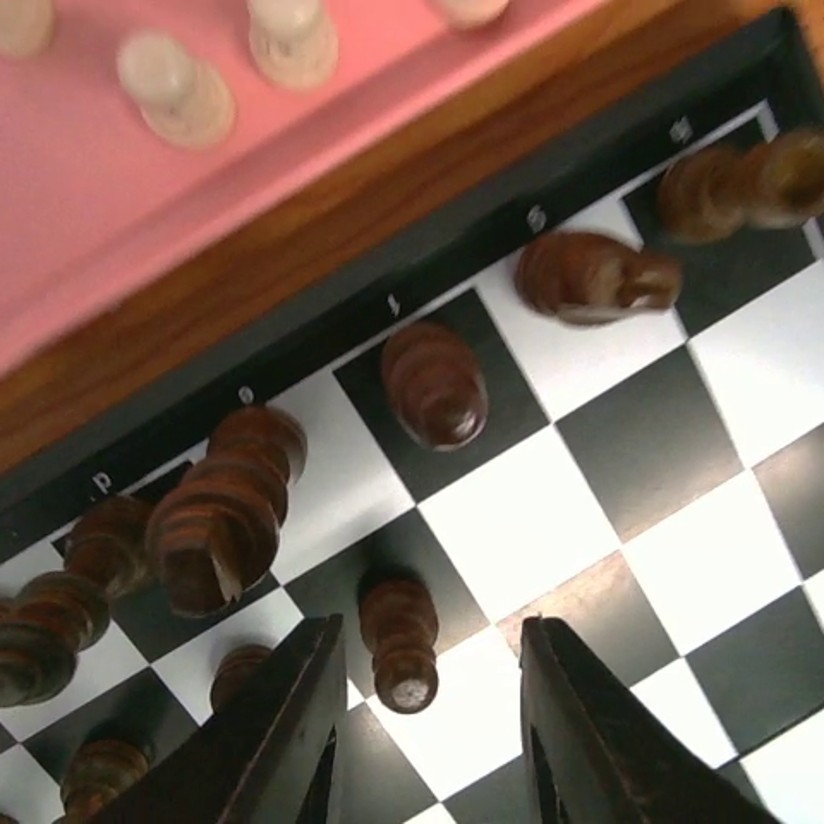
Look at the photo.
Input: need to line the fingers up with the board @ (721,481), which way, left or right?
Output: Looks like right.
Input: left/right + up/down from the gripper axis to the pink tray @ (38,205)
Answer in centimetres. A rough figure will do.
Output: Move 8 cm to the left and 5 cm up.
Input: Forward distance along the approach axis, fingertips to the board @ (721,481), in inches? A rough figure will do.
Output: Approx. 2 in.
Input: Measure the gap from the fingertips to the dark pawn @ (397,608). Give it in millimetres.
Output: approx 34 mm
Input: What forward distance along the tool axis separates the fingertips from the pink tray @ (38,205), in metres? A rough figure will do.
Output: The pink tray @ (38,205): 0.06 m.
